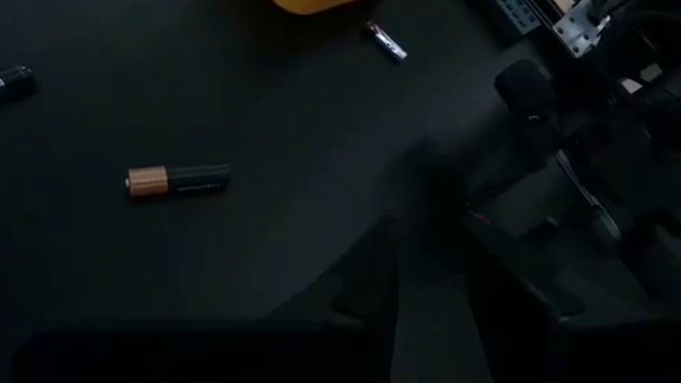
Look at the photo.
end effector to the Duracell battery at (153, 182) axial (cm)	8.8
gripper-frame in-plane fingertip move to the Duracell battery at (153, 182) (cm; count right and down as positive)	-13.0, 2.2
